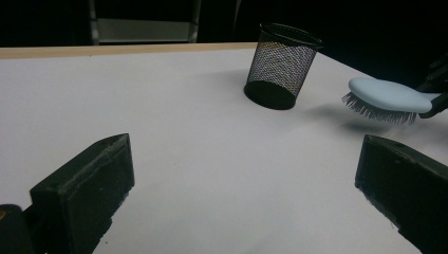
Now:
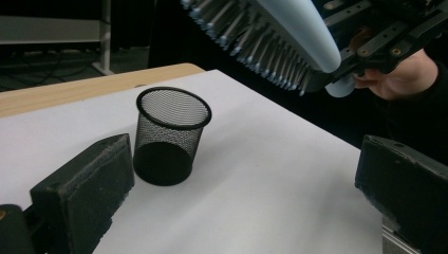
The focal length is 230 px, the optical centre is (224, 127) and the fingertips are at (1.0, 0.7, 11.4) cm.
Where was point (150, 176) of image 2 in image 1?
[259, 98]
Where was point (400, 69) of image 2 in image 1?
out of view
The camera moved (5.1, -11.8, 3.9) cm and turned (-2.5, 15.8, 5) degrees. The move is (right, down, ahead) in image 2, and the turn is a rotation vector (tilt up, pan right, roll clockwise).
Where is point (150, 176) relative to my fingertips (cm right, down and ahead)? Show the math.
Same point in image 1: (259, 98)
Lens distortion: small
Corrected for the turn = (259, 98) rotated by (2.5, -15.8, -5) degrees = (192, 88)
Shift in y = 88 - 176 = -88 px
Pixels from centre = 88 - 127 = -39 px
Depth = (focal length × move down - pixels from centre × move ahead) / shift = (230 × (-11.8) - (-39) × 3.9) / (-88) = (-2714 - (-152.1)) / (-88) = -2561.9 / (-88) = 29.1 cm
Right of the camera = (x - centre x) × depth / focal length = (150 - 224) × 29.1 / 230 = -9.4 cm
Down from the camera = (y - centre y) × depth / focal length = (176 - 127) × 29.1 / 230 = 6.2 cm
From the fingertips = (right, down, depth) - fingertips = (-9.4, 6.2, 29.1) - (1.0, 0.7, 11.4) = (-10.4, 5.5, 17.7) cm
Would closing now pinch that exact spot? no
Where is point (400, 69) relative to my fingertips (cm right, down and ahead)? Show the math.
Same point in image 1: out of view, so can't triangulate
Depth by eye ≈ 20.7 cm
Right of the camera ≈ 16.1 cm
Down from the camera ≈ -5.3 cm
From the fingertips = (right, down, depth) - fingertips = (16.1, -5.3, 20.7) - (1.0, 0.7, 11.4) = (15.1, -6.0, 9.3) cm
Would closing now pinch that exact spot? no
